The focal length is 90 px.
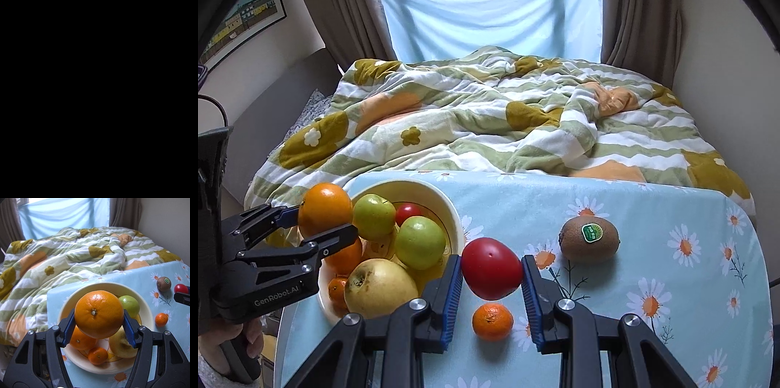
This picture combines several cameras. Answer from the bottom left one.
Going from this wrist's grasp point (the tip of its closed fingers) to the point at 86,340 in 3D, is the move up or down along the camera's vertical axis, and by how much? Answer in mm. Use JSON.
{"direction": "down", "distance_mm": 52}

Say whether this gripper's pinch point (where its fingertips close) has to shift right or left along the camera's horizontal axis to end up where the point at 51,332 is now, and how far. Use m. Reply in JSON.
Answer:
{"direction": "left", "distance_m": 0.046}

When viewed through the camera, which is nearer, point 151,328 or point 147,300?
point 151,328

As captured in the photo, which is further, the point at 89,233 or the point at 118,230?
the point at 118,230

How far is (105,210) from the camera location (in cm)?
93.1

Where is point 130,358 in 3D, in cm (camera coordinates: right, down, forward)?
(6.7, 13.0, 13.0)

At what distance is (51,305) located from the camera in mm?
224

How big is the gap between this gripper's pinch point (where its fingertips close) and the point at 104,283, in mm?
95

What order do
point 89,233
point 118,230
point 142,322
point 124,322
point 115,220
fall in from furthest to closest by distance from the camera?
point 115,220 > point 118,230 > point 89,233 > point 142,322 > point 124,322

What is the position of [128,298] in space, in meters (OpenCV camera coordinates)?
(0.066, 0.011, 0.169)

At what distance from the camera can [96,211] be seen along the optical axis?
91.6 centimetres

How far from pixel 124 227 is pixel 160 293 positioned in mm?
1209

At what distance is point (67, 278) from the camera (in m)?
0.49

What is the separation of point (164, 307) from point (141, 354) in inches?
9.21

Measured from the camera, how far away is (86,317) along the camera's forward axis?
0.09 m

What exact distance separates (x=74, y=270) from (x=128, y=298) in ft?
1.42

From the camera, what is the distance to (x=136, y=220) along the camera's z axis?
0.91m

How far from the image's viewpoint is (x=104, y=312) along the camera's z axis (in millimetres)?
85

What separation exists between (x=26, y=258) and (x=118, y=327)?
723mm

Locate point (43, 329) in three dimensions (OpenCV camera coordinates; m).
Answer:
(-0.244, 0.176, 0.348)

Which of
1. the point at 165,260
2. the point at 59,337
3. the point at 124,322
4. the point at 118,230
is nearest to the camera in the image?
the point at 59,337

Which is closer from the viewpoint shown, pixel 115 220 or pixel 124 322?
pixel 124 322

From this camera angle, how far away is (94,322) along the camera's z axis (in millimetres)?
83

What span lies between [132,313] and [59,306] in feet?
0.58

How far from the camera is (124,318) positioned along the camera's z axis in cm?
9.7

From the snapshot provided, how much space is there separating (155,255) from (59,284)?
2.325 ft

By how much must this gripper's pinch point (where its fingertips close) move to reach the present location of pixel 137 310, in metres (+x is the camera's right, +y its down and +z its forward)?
(0.077, 0.009, 0.031)
